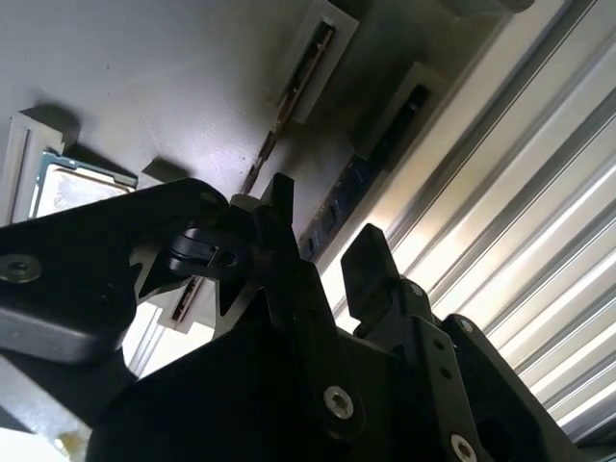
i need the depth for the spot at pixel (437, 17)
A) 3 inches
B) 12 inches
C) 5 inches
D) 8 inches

C)

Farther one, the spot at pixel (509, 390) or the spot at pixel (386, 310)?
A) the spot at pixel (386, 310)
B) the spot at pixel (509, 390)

A)

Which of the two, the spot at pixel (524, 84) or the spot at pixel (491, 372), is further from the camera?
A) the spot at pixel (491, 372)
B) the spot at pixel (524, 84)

B)

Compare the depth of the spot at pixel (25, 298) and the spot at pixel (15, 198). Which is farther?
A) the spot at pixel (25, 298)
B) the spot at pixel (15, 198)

B)

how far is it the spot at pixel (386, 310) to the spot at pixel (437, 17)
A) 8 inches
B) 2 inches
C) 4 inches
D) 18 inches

C)

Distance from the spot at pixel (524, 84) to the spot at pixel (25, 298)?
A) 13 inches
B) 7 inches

B)

